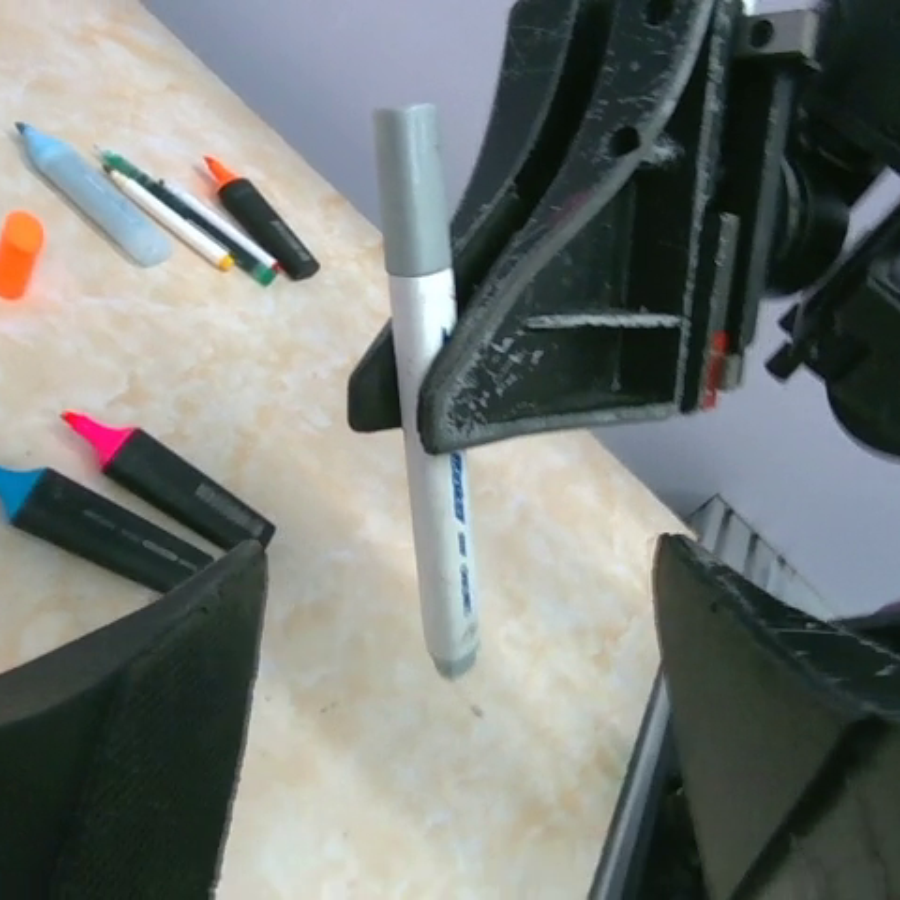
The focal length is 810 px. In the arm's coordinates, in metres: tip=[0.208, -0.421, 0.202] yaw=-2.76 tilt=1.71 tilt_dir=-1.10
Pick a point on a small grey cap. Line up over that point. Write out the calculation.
Small grey cap: pixel (415, 224)
Spot straight below the gripper: (133, 896)
Gap right in the image ≈ -0.033 m, ignoring height (the point only appears right of the landing spot because of the viewpoint)
Gap up in the image ≈ 0.038 m
Image right, in the arm's axes = (cos(yaw), sin(yaw)) = (cos(-2.76), sin(-2.76)) = (-0.928, -0.372)
Image up, in the arm's axes = (-sin(yaw), cos(yaw)) = (0.372, -0.928)
Move = gap right × image right + gap up × image up = -0.033 × (-0.928, -0.372) + 0.038 × (0.372, -0.928) = (0.045, -0.023) m
Goal = tip + move = (0.208, -0.421) + (0.045, -0.023) = (0.253, -0.444) m
Distance to move = √(0.045² + (-0.023)²) = 0.051 m
Already lined up (within 0.02 m)? 0.051 ≥ 0.02, so no
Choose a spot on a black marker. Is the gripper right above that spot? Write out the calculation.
Black marker: pixel (57, 510)
Spot straight below the gripper: (133, 896)
Gap right in the image ≈ -0.072 m
Gap up in the image ≈ 0.111 m
Image right, in the arm's axes = (cos(yaw), sin(yaw)) = (cos(-2.76), sin(-2.76)) = (-0.928, -0.372)
Image up, in the arm's axes = (-sin(yaw), cos(yaw)) = (0.372, -0.928)
Move = gap right × image right + gap up × image up = -0.072 × (-0.928, -0.372) + 0.111 × (0.372, -0.928) = (0.108, -0.076) m
Goal = tip + move = (0.208, -0.421) + (0.108, -0.076) = (0.316, -0.497) m
Distance to move = √(0.108² + (-0.076)²) = 0.132 m
Lined up (within 0.02 m)? 0.132 ≥ 0.02, so no
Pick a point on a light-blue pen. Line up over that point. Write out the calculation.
Light-blue pen: pixel (62, 164)
Spot straight below the gripper: (133, 896)
Gap right in the image ≈ -0.151 m
Gap up in the image ≈ 0.317 m
Image right, in the arm's axes = (cos(yaw), sin(yaw)) = (cos(-2.76), sin(-2.76)) = (-0.928, -0.372)
Image up, in the arm's axes = (-sin(yaw), cos(yaw)) = (0.372, -0.928)
Move = gap right × image right + gap up × image up = -0.151 × (-0.928, -0.372) + 0.317 × (0.372, -0.928) = (0.258, -0.238) m
Goal = tip + move = (0.208, -0.421) + (0.258, -0.238) = (0.466, -0.659) m
Distance to move = √(0.258² + (-0.238)²) = 0.351 m
Already lined up (within 0.02 m)? 0.351 ≥ 0.02, so no
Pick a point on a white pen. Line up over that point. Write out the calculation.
White pen: pixel (179, 225)
Spot straight below the gripper: (133, 896)
Gap right in the image ≈ -0.088 m, ignoring height (the point only appears right of the landing spot because of the viewpoint)
Gap up in the image ≈ 0.331 m
Image right, in the arm's axes = (cos(yaw), sin(yaw)) = (cos(-2.76), sin(-2.76)) = (-0.928, -0.372)
Image up, in the arm's axes = (-sin(yaw), cos(yaw)) = (0.372, -0.928)
Move = gap right × image right + gap up × image up = -0.088 × (-0.928, -0.372) + 0.331 × (0.372, -0.928) = (0.205, -0.274) m
Goal = tip + move = (0.208, -0.421) + (0.205, -0.274) = (0.413, -0.695) m
Distance to move = √(0.205² + (-0.274)²) = 0.342 m
Already lined up (within 0.02 m)? 0.342 ≥ 0.02, so no
